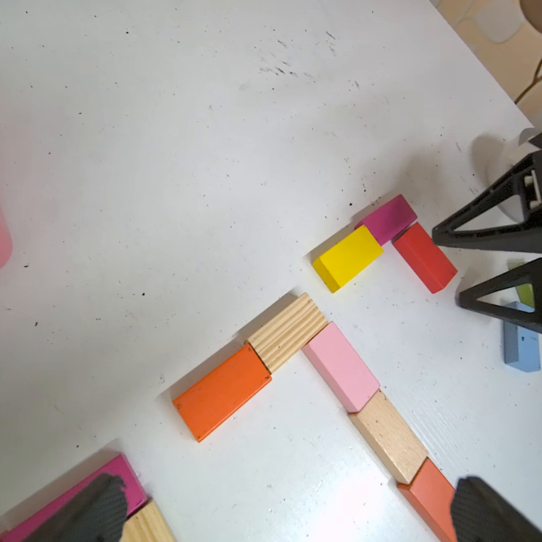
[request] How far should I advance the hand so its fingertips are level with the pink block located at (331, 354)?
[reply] Looks like 148mm.
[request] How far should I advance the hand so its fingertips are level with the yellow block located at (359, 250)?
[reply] Looks like 218mm.
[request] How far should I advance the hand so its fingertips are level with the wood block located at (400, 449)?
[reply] Looks like 114mm.
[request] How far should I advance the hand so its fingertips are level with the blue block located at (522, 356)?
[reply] Looks like 202mm.
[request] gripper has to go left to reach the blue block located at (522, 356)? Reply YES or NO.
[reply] NO.
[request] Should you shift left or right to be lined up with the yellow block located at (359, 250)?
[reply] Should be right.
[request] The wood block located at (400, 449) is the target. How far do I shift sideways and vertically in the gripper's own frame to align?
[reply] To line the gripper up with the wood block located at (400, 449) in its own frame, it should move 79mm right and 117mm down.
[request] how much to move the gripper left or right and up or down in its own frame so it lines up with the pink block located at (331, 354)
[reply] It's 30mm right and 61mm down in the gripper's frame.
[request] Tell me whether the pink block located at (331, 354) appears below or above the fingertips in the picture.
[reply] In the picture, the pink block located at (331, 354) is above the fingertips.
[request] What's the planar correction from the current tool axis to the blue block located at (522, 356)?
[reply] The in-plane displacement from the gripper axis to the blue block located at (522, 356) amounts to 218mm right and 102mm down.
